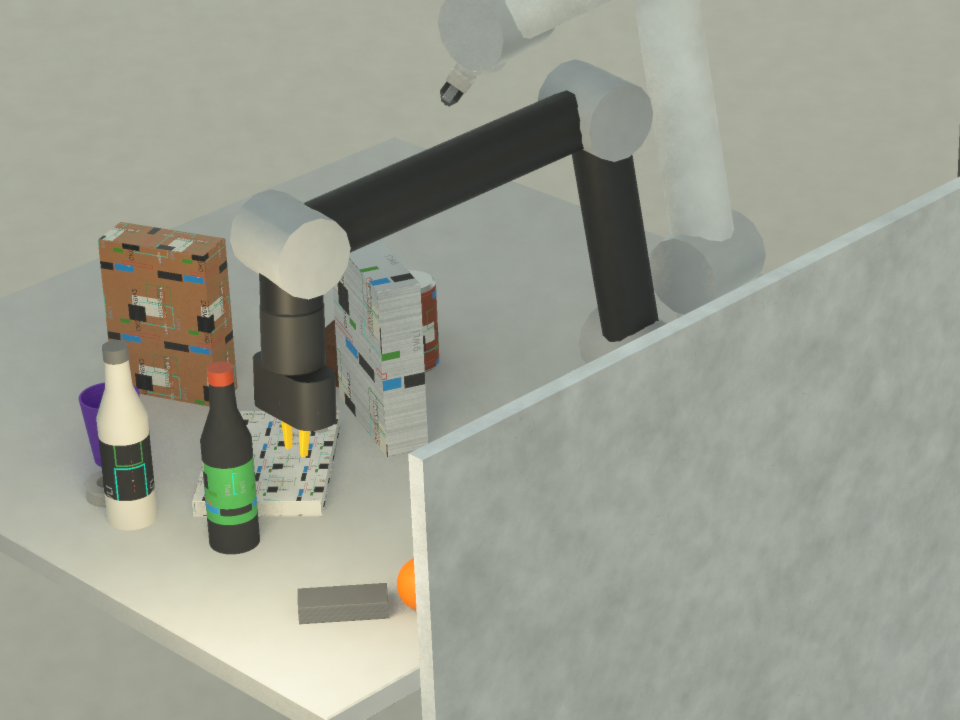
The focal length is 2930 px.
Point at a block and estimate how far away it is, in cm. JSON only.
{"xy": [343, 603], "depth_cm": 328.4}
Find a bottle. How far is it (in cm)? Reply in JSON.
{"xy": [228, 468], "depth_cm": 337.7}
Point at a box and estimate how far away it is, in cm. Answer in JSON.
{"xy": [382, 348], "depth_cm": 355.6}
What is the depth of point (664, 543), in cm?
314.3
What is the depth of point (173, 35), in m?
7.571
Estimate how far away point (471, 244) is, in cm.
416.9
